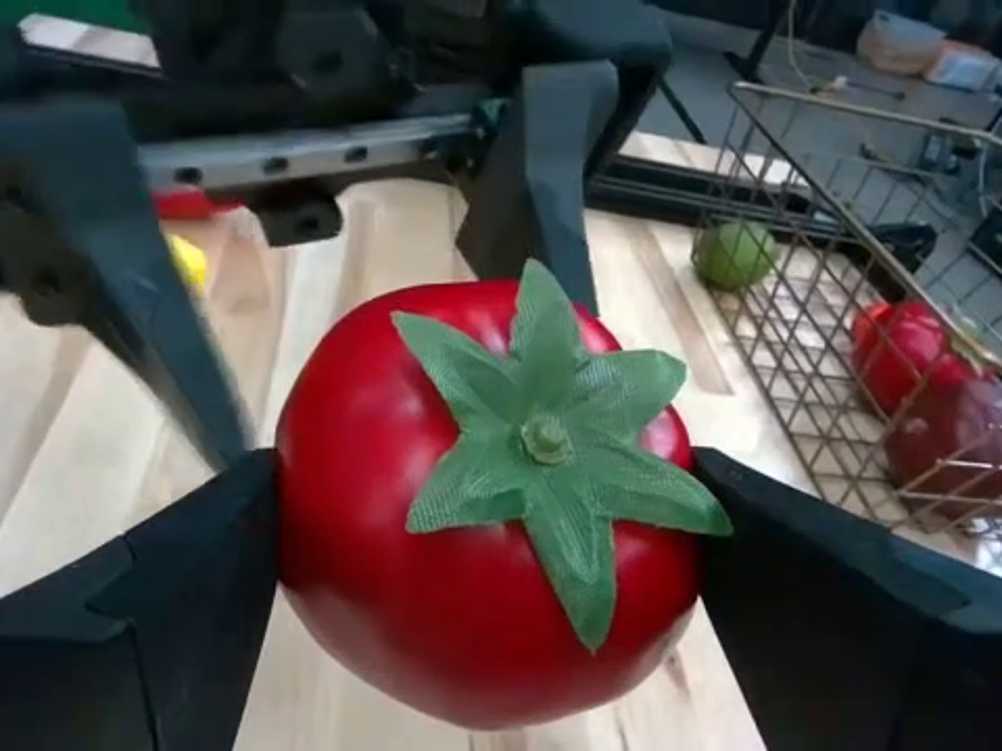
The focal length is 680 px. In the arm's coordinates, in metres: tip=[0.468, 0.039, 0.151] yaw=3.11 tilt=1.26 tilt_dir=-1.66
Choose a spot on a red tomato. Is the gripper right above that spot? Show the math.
Red tomato: at (431, 608)
Spot straight below the gripper: (502, 486)
Offset right in the image: about -0.013 m
Offset up in the image: about -0.027 m
Image right, in the arm's axes = (cos(yaw), sin(yaw)) = (cos(3.11), sin(3.11)) = (-1.000, 0.032)
Image up, in the arm's axes = (-sin(yaw), cos(yaw)) = (-0.032, -1.000)
Move = offset right * image right + offset up * image up = -0.013 * (-1.000, 0.032) + (-0.027) * (-0.032, -1.000) = (0.014, 0.027) m
Goal = tip + move = (0.468, 0.039) + (0.014, 0.027) = (0.482, 0.066) m
Length of the move = sqrt(0.014^2 + 0.027^2) = 0.030 m
Lined up (within 0.02 m)? 0.030 >= 0.02, so no
